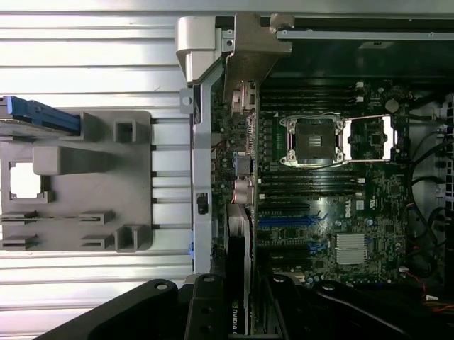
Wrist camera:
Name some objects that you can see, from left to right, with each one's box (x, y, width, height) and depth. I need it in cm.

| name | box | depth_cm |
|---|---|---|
| open computer chassis | [182, 13, 272, 321] | 40.3 |
| green computer motherboard | [212, 79, 200, 206] | 40.4 |

